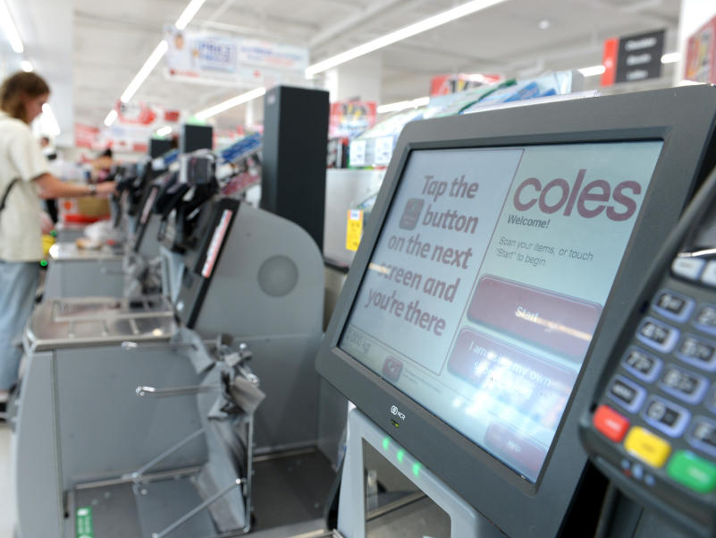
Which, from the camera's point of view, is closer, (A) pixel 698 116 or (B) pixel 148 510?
(A) pixel 698 116

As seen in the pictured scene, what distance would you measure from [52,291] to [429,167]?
324cm

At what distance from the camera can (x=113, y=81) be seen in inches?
655

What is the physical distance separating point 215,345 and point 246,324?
13 centimetres

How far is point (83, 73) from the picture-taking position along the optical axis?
610 inches

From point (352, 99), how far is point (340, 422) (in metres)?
8.13

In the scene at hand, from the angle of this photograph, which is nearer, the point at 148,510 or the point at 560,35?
the point at 148,510

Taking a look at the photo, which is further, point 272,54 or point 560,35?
point 560,35

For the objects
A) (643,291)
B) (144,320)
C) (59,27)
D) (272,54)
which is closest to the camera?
(643,291)

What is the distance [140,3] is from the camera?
9.45 meters

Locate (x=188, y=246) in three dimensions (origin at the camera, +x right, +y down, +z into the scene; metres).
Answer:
(-0.47, -0.06, 1.58)

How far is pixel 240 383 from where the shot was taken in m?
1.25

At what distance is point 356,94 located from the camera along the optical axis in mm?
11941

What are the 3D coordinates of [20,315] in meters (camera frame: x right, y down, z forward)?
(-1.67, 0.23, 2.82)

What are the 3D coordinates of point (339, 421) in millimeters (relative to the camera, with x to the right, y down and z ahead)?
(-59, 476, 1800)

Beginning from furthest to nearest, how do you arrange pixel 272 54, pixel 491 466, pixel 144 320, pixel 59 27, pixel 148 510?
1. pixel 59 27
2. pixel 272 54
3. pixel 144 320
4. pixel 148 510
5. pixel 491 466

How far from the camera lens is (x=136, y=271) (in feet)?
8.98

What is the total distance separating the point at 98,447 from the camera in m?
1.71

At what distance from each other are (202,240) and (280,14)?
9.63m

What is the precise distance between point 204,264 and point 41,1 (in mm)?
8849

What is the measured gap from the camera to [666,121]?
1.43 feet

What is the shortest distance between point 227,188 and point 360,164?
49 cm

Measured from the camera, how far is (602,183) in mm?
492
